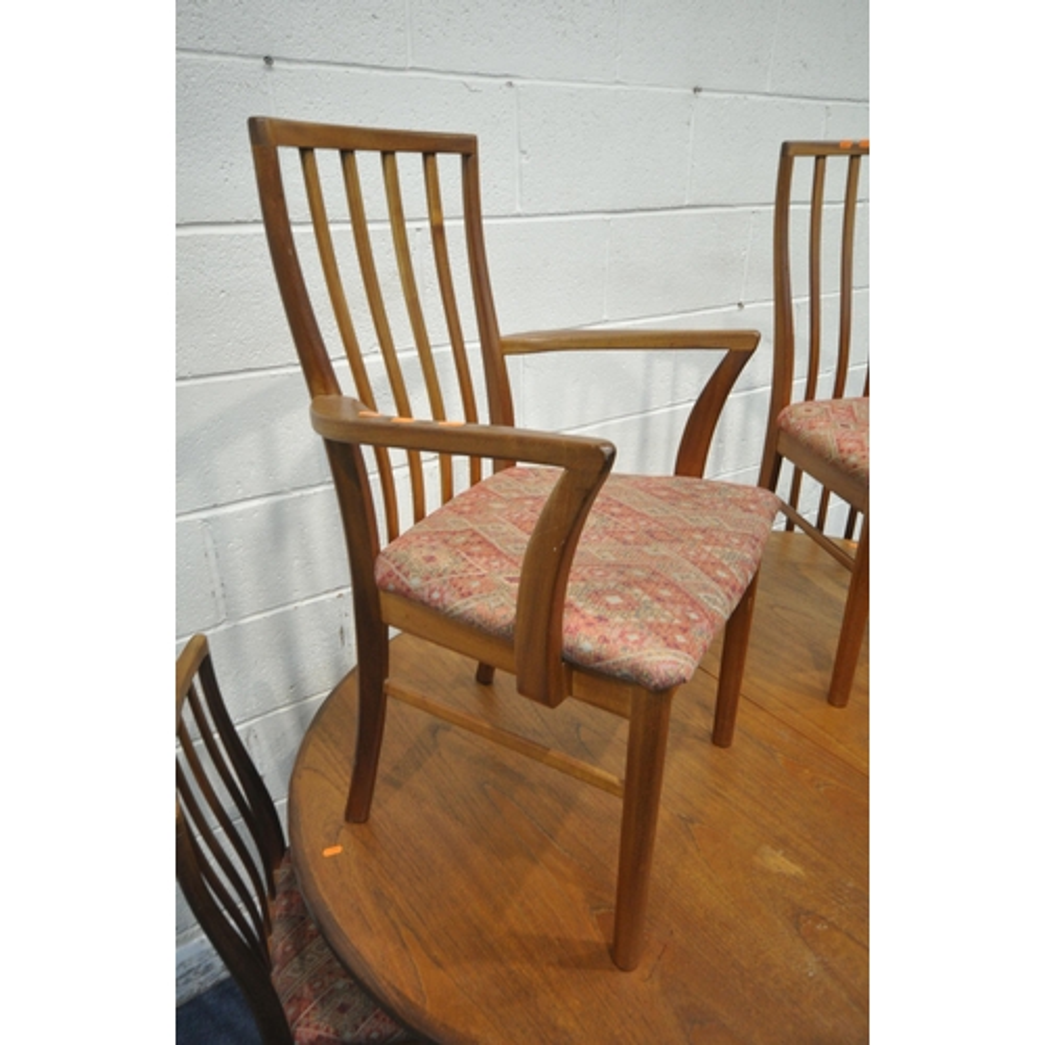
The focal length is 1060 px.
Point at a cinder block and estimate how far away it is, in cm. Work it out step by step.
Position in the image: (602, 149)
Edge pixels: (521, 151), (688, 145)
Apparent span = √((688 − 521)² + (151 − 145)²) = 167 px
Physical span ≈ 28.6 cm
Distance = focal length × physical span / apparent span = 1060 × 28.6 / 167 = 181.5 cm
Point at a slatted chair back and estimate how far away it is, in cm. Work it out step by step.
Position in the image: (385, 287)
Edge pixels: (339, 128), (452, 496)
Apparent span = √((452 − 339)² + (496 − 128)²) = 385 px
Physical span ≈ 55.5 cm
Distance = focal length × physical span / apparent span = 1060 × 55.5 / 385 = 152.8 cm
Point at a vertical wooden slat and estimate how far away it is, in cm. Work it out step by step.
Position in the image: (345, 324)
Edge pixels: (304, 149), (396, 533)
Apparent span = √((396 − 304)² + (533 − 149)²) = 395 px
Physical span ≈ 48.7 cm
Distance = focal length × physical span / apparent span = 1060 × 48.7 / 395 = 130.7 cm
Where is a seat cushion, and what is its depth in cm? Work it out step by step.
Position in the image: (615, 565)
Edge pixels: (381, 556), (753, 573)
Apparent span = √((753 − 381)² + (573 − 556)²) = 372 px
Physical span ≈ 44.9 cm
Distance = focal length × physical span / apparent span = 1060 × 44.9 / 372 = 127.9 cm
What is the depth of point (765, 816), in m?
1.367
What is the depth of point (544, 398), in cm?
188.5
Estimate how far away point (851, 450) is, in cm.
155.0
